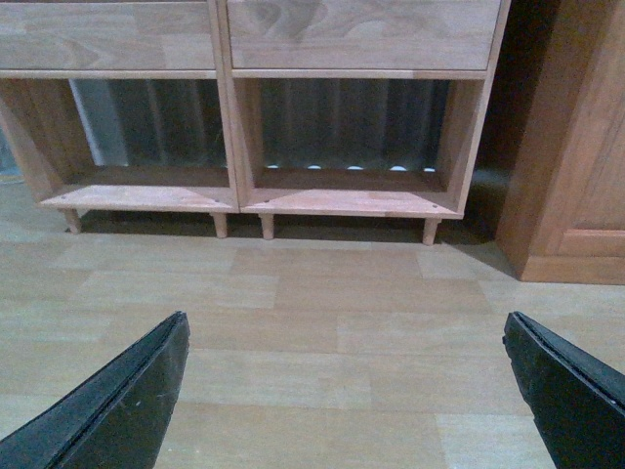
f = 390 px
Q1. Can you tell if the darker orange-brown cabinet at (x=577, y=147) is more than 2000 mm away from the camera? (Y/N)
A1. N

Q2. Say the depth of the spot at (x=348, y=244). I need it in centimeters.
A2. It's 108.6 cm away.

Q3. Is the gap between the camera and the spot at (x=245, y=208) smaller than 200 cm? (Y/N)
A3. Y

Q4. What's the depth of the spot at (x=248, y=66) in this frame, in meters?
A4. Approximately 0.888 m.

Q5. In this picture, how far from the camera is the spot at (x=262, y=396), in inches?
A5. I'd estimate 26.9 in.

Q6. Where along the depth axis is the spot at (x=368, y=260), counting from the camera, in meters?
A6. It's about 1.027 m away.

